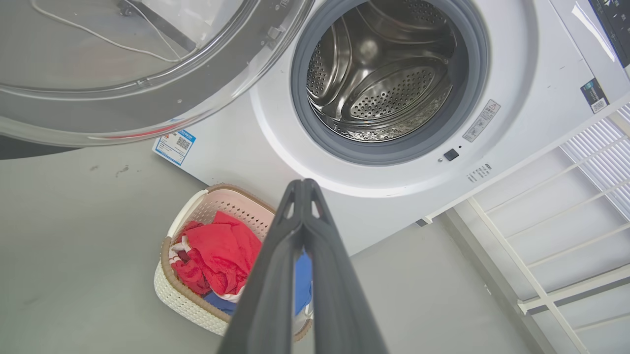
**Question:** I want to know how far the point at [405, 97] is from the camera. Report lengths in metres.
**Answer:** 0.792 meters

**Question:** So how much further back is the point at [525, 194] than the point at [259, 215], then? Report lengths in metres.
**Answer:** 1.015 meters

**Question:** how far away is the point at [259, 215] from the point at [121, 73]
Report lengths in metres.
**Answer:** 0.382 meters

**Question:** I'd like to know the distance between the point at [525, 194] and the point at [52, 179]. Report lengths in metres.
**Answer:** 2.244 meters

**Question:** The point at [52, 179] is it farther from camera than the point at [435, 275]? Write 1 for yes and 0 for no.
**Answer:** 0

**Question:** Can you tell how far the point at [121, 73] is from the camera? Report lengths in metres.
**Answer:** 0.240 meters

**Question:** Where along the depth axis is the point at [554, 111], counting from the camera? Report lengths in metres.
**Answer:** 0.405 meters

